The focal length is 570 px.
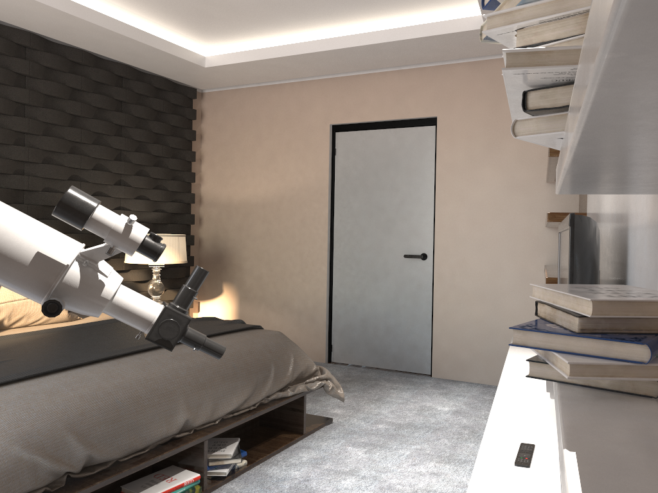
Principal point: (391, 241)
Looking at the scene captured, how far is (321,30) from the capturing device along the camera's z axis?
169 inches

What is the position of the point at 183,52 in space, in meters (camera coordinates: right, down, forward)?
(-1.65, -1.49, 4.48)

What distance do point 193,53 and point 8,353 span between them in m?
3.05

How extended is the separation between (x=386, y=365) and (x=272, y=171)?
6.69ft

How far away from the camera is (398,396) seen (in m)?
3.98

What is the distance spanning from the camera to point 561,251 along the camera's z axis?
7.04 feet

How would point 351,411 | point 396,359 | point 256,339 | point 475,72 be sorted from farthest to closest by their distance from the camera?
point 396,359, point 475,72, point 351,411, point 256,339

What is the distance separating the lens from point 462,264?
14.5 ft

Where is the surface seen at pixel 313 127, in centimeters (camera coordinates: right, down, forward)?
(-68, -101, 501)

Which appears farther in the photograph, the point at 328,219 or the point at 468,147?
the point at 328,219

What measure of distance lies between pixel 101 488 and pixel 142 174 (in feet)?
10.4

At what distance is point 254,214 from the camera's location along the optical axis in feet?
17.3

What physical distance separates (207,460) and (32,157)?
9.06ft

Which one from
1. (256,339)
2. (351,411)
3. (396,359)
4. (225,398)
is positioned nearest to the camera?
(225,398)

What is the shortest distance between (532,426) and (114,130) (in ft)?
13.1

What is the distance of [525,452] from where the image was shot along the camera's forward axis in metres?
1.95

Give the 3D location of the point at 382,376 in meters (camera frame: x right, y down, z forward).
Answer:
(-0.07, 1.09, 4.53)

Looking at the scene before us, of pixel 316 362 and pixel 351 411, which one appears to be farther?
pixel 316 362

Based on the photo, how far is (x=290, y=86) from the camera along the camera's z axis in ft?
16.8

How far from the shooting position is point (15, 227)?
2.42 feet

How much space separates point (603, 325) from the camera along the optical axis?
74 centimetres

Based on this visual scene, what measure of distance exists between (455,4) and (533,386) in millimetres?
2504
